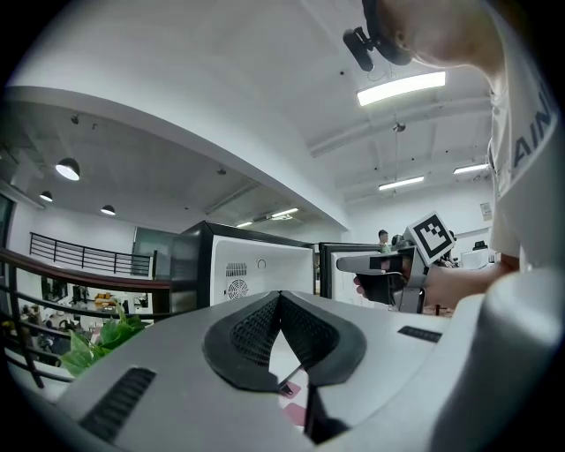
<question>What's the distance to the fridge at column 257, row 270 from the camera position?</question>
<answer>Approximately 52.9 centimeters.</answer>
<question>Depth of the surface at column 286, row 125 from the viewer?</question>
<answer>Around 205.9 centimeters.</answer>
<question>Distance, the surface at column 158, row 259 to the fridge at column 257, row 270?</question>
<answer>Just about 521.8 centimeters.</answer>
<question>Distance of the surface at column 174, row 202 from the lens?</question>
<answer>Depth: 377.2 centimeters.</answer>
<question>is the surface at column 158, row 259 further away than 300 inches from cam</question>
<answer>no</answer>
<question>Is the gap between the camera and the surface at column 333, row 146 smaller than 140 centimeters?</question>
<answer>no</answer>
